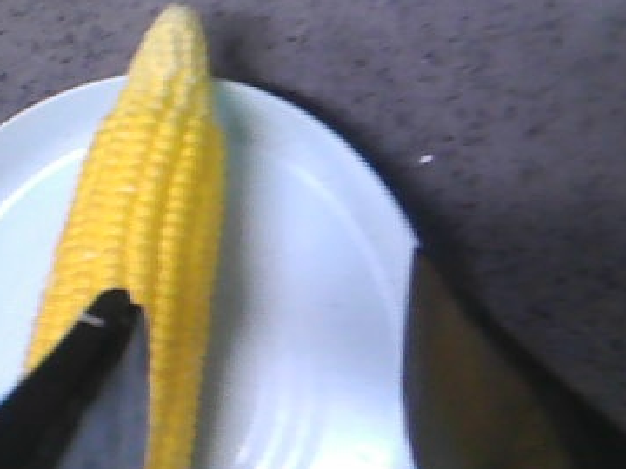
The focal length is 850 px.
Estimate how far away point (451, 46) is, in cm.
26.4
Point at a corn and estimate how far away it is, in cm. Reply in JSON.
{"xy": [141, 231], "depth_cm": 22.0}
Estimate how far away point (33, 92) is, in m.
0.295
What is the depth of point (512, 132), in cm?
25.4
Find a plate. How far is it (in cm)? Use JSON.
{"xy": [305, 457], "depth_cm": 24.1}
